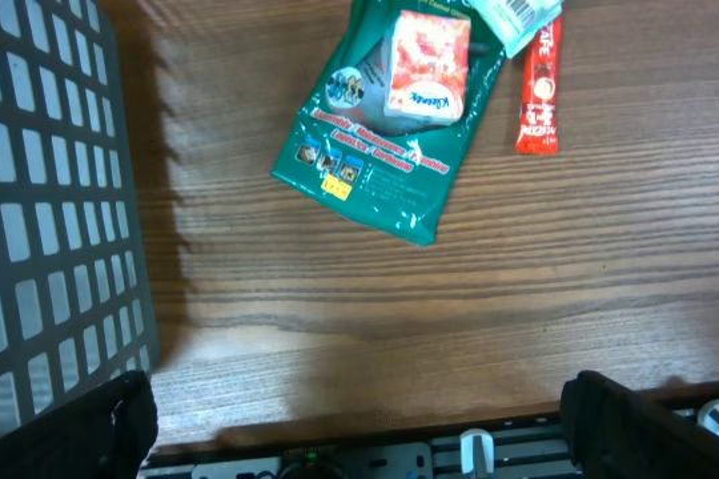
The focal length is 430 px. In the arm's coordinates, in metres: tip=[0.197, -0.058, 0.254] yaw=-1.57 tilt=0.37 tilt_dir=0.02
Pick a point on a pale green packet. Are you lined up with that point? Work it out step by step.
Pale green packet: at (515, 19)
Spot straight below the gripper: (365, 253)
Gap right in the picture ≈ 0.108 m
Gap up in the picture ≈ 0.177 m
Picture right, in the arm's axes = (cos(yaw), sin(yaw)) = (cos(-1.57), sin(-1.57)) = (0.001, -1.000)
Picture up, in the arm's axes = (-sin(yaw), cos(yaw)) = (1.000, 0.001)
Move = gap right × picture right + gap up × picture up = 0.108 × (0.001, -1.000) + 0.177 × (1.000, 0.001) = (0.177, -0.108) m
Goal = tip + move = (0.197, -0.058) + (0.177, -0.108) = (0.374, -0.166) m
Length of the move = √(0.177² + (-0.108)²) = 0.207 m
Lined up (within 0.02 m)? 0.207 ≥ 0.02, so no
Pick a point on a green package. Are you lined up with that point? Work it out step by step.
Green package: at (368, 160)
Spot straight below the gripper: (365, 253)
Gap right in the picture ≈ 0.001 m
Gap up in the picture ≈ 0.075 m
Picture right, in the arm's axes = (cos(yaw), sin(yaw)) = (cos(-1.57), sin(-1.57)) = (0.001, -1.000)
Picture up, in the arm's axes = (-sin(yaw), cos(yaw)) = (1.000, 0.001)
Move = gap right × picture right + gap up × picture up = 0.001 × (0.001, -1.000) + 0.075 × (1.000, 0.001) = (0.075, -0.001) m
Goal = tip + move = (0.197, -0.058) + (0.075, -0.001) = (0.272, -0.059) m
Length of the move = √(0.075² + (-0.001)²) = 0.075 m
Lined up (within 0.02 m)? 0.075 ≥ 0.02, so no
